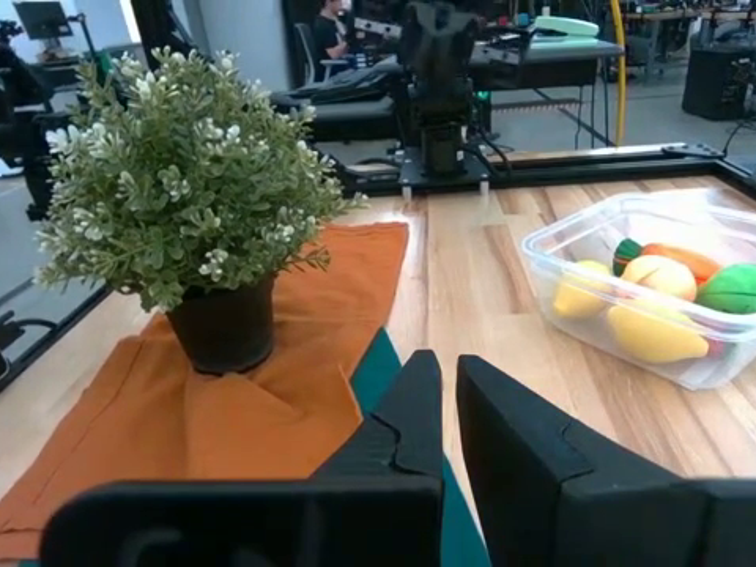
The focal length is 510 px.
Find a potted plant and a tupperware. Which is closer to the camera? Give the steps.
Potted plant: pixel (197, 194), depth ≈ 26.7 cm
Tupperware: pixel (670, 218), depth ≈ 45.7 cm
Depths: 26.7 < 45.7
Answer: potted plant
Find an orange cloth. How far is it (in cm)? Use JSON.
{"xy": [163, 424], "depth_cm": 33.1}
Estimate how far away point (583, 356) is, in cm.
37.0
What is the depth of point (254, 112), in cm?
31.1
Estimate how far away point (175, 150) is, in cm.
27.9
